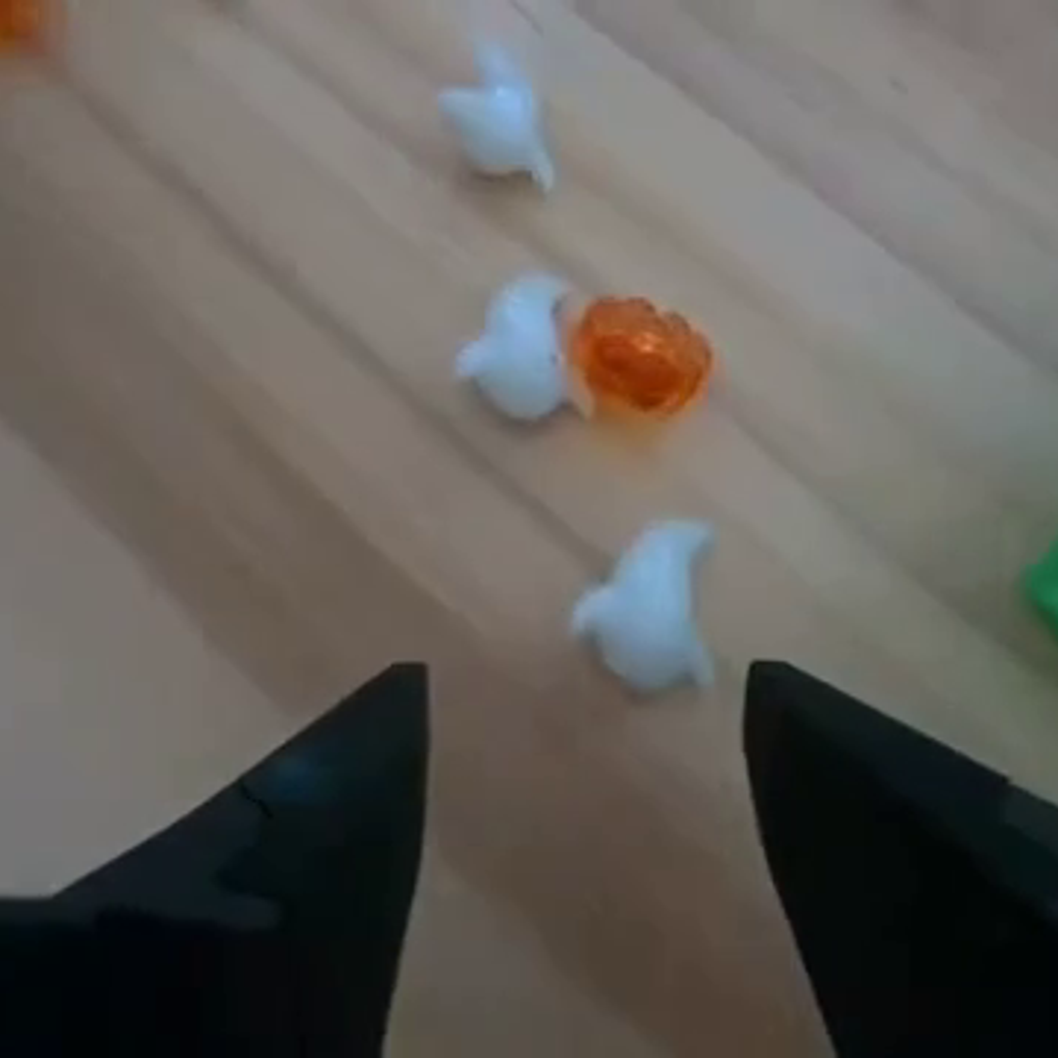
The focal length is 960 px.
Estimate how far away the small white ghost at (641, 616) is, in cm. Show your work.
Actual span ≈ 2.5 cm
Edge pixels: (639, 536), (643, 692)
Apparent span = √((643 − 639)² + (692 − 536)²) = 156 px
Distance from the camera = focal length × actual span / apparent span = 960 × 2.5 / 156 = 15.4 cm
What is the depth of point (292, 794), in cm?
7.1
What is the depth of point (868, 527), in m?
0.165
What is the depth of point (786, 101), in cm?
20.5
